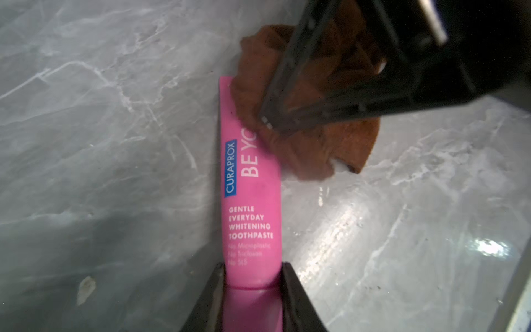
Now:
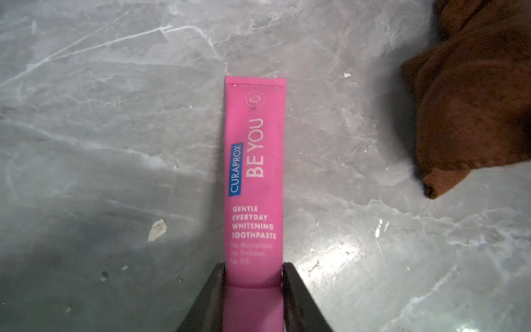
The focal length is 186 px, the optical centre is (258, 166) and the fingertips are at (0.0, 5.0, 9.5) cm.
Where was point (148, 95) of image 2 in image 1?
[41, 150]
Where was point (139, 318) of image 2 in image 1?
out of view
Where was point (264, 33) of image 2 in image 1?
[153, 43]
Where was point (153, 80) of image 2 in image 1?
[42, 133]
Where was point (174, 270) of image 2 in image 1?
[115, 324]
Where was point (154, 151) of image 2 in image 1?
[61, 206]
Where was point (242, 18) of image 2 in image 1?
[126, 35]
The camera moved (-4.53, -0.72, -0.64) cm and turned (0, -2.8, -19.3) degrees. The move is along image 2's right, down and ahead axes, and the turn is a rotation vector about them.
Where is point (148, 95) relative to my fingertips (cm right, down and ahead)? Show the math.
In image 1: (41, 150)
Lens distortion: small
Without the rotation = (41, 150) rotated by (0, 2.8, 19.3) degrees = (77, 85)
Shift in x = 77 - 148 = -71 px
Pixels from centre = 77 - 258 = -181 px
Depth = (focal length * move right - pixels from centre * move ahead) / shift = (186 * (-4.53) - (-181) * (-0.64)) / (-71) = (-842.58 - 115.84) / (-71) = -958.42 / (-71) = 13.5 cm
Right of the camera ~ -8.0 cm
Down from the camera ~ -4.8 cm
Offset = (right, down, depth) - fingertips = (-8.0, -4.8, 13.5) - (0.0, 5.0, 9.5) = (-8.0, -9.8, 4.0) cm
Is that point where the fingertips would close? no
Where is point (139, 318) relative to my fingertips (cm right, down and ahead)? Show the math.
In image 1: out of view, so can't triangulate
Depth ~ 10.5 cm
Right of the camera ~ -6.7 cm
Down from the camera ~ 8.1 cm
Offset = (right, down, depth) - fingertips = (-6.7, 8.1, 10.5) - (0.0, 5.0, 9.5) = (-6.7, 3.1, 1.0) cm
Is that point where the fingertips would close? no
